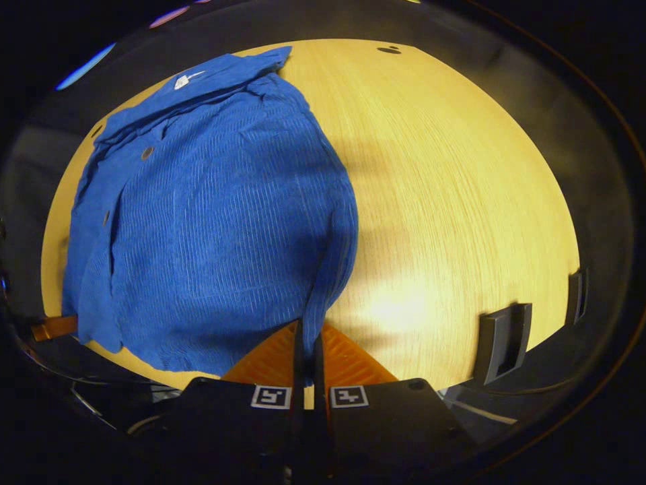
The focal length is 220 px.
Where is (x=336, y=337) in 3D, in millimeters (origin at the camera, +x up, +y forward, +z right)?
(-63, 115, 9)

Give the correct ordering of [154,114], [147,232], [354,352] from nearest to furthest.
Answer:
[354,352] → [147,232] → [154,114]

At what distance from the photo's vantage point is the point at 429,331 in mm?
132

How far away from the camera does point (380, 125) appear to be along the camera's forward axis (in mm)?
177

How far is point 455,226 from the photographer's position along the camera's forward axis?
14.8cm

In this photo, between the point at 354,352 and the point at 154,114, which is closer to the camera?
the point at 354,352

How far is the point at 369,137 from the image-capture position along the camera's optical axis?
0.173 metres

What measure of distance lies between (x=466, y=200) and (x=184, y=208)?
0.759 ft

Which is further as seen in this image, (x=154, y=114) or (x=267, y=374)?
(x=154, y=114)

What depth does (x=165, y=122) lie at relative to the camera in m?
0.185

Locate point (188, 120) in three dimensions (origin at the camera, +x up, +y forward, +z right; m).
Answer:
(0.170, 0.183, -0.158)

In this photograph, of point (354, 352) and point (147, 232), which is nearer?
point (354, 352)

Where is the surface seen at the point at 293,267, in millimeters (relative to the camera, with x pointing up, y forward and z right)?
(-18, 134, -18)

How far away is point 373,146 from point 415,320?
16.2 cm

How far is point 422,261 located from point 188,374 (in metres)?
0.223

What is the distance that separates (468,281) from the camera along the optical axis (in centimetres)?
13.7

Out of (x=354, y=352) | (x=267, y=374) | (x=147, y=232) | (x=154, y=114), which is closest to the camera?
(x=267, y=374)

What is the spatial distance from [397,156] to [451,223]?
0.077m

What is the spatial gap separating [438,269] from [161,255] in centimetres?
20.9

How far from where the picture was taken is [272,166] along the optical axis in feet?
0.497

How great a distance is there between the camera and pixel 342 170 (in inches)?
6.00

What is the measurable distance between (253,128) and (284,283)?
0.153 meters

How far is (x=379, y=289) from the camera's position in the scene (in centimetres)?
14.1
